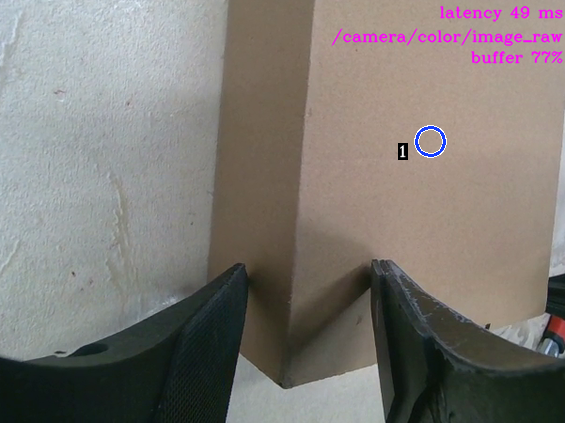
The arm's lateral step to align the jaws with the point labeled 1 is 4.5 centimetres to the right.
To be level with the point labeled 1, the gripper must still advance 4.4 centimetres.
